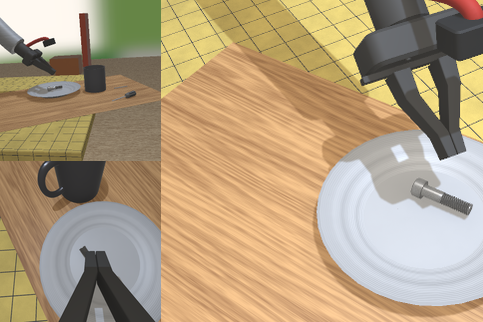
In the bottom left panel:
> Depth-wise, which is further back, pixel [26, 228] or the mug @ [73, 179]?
pixel [26, 228]
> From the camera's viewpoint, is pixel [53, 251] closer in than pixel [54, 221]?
yes
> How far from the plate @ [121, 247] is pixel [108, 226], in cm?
4.3 centimeters
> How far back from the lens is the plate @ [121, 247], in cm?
17.4 centimeters
